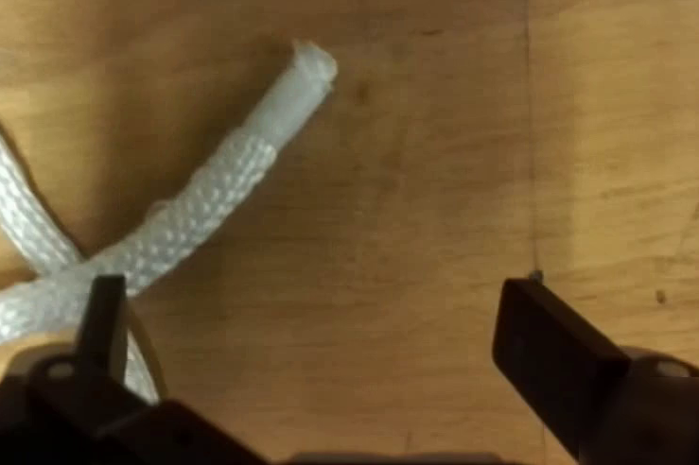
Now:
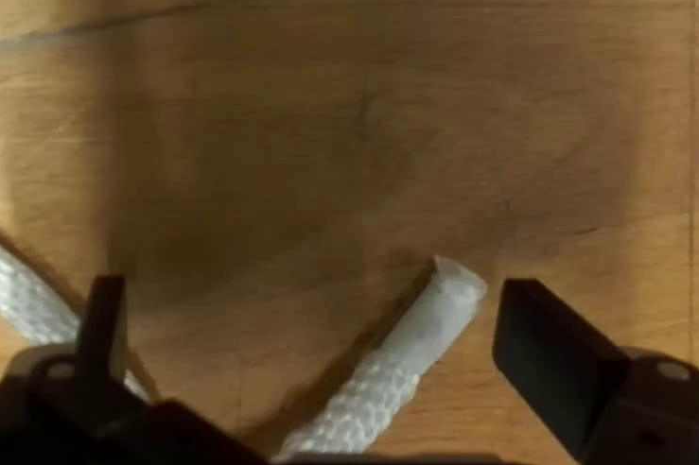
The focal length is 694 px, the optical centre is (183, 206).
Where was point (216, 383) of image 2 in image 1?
[87, 163]
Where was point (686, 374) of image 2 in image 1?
on the gripper
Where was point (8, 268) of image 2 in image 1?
out of view
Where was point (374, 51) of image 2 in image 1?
out of view
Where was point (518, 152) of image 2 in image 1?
out of view
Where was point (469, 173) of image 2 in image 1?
out of view
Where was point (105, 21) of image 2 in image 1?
out of view
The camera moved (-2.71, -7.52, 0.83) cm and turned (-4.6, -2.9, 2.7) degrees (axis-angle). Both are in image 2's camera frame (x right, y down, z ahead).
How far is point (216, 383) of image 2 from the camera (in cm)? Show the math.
Same point in image 1: (87, 163)
Lens distortion: small
Corrected for the turn = (87, 163) rotated by (4.6, 2.9, -2.7) degrees = (119, 111)
Parallax in y = 111 - 383 = -272 px
Pixels from centre = 111 - 206 = -95 px
Depth = (focal length · move down - pixels from centre · move ahead) / parallax = (694 · (-7.52) - (-95) · 0.83) / (-272) = (-5218.88 - (-78.85)) / (-272) = -5140.03 / (-272) = 18.9 cm
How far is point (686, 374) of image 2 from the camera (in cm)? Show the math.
Same point in image 1: it moves with the camera, so can't triangulate
Estimated depth ≈ 11.4 cm
